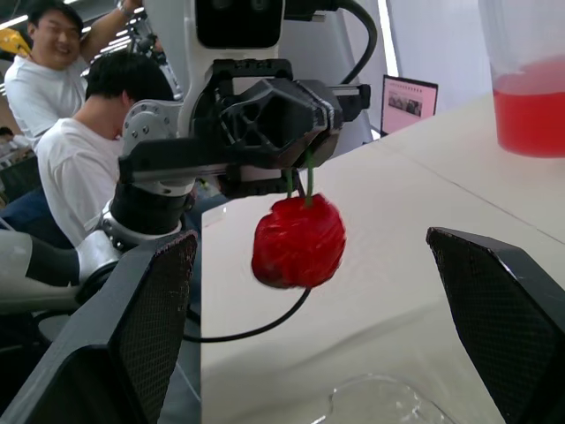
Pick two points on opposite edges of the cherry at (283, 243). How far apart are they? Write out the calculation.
Real span ≈ 3.7 cm
Edge pixels: (250, 263), (338, 211)
Apparent span = √((338 - 250)² + (263 - 211)²) = 102 px
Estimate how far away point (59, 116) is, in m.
1.193
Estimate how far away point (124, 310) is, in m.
0.061
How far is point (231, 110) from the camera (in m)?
0.122
